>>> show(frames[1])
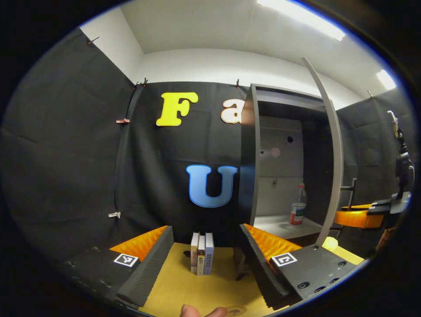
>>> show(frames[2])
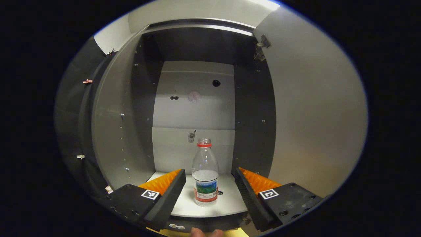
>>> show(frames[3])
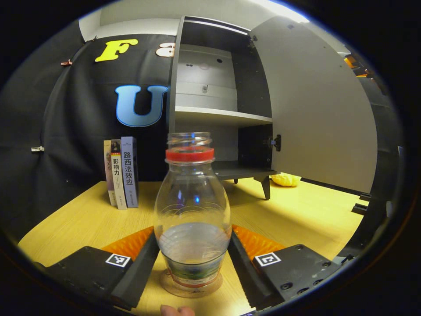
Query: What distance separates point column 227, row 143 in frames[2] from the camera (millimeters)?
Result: 428 millimeters
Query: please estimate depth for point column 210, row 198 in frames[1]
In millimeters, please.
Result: 836 millimeters
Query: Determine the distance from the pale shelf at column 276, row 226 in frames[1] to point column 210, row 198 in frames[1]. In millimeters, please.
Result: 446 millimeters
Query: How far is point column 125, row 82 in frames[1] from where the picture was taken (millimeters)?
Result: 754 millimeters
